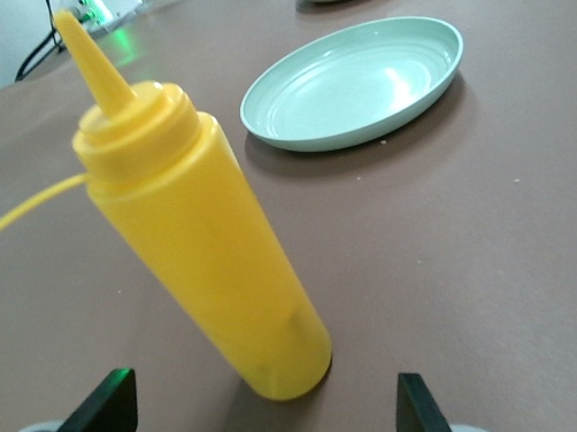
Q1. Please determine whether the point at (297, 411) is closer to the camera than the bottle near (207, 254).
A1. No.

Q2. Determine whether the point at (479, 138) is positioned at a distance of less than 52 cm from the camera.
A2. Yes.

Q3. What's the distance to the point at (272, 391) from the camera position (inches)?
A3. 8.0

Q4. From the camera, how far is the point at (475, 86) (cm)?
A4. 34.4

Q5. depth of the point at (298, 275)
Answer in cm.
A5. 26.9

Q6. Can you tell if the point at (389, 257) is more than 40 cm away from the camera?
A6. No.

